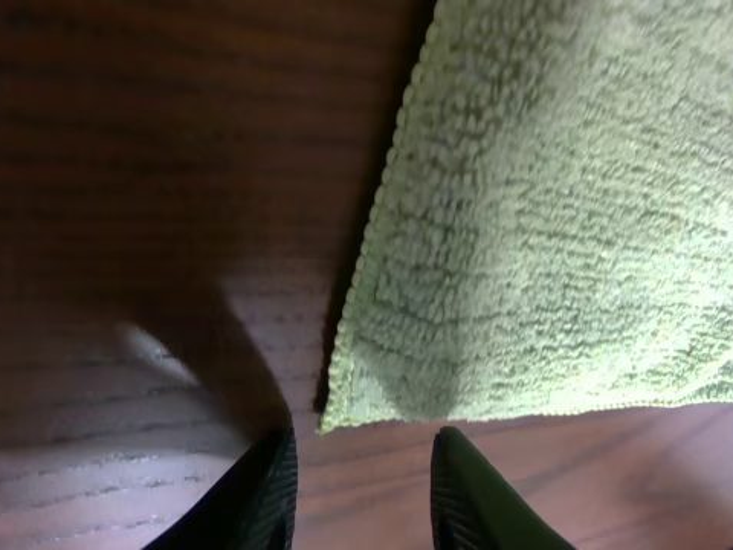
Which is the more faraway one, point [277, 268] or point [687, 515]? Point [687, 515].
I'd like to know how much farther point [594, 356] is than point [113, 249] from where the camera is. In mm, please. It's 58 mm farther away.
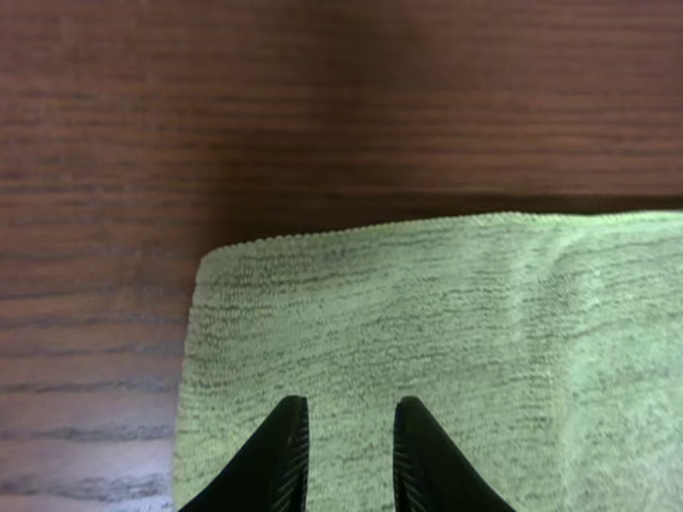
Which is the more faraway one, point [670, 108] or point [194, 218]? Point [670, 108].
